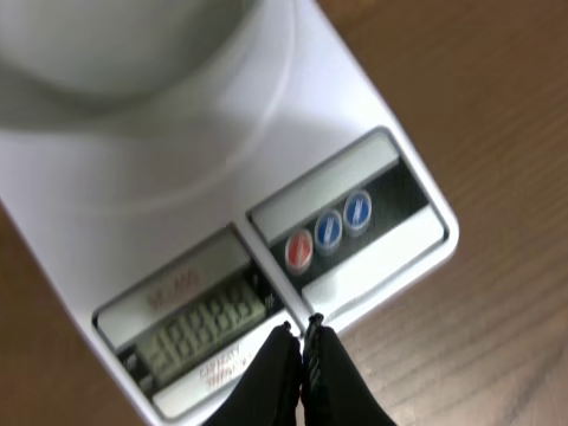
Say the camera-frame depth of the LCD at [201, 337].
15.7 centimetres.
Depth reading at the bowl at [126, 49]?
14.6 centimetres.
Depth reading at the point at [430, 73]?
17.9 centimetres.
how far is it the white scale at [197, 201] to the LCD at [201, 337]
5.5 centimetres.
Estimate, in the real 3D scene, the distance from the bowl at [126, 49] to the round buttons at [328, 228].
10.3 centimetres.
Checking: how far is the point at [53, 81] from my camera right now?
13.7 centimetres.
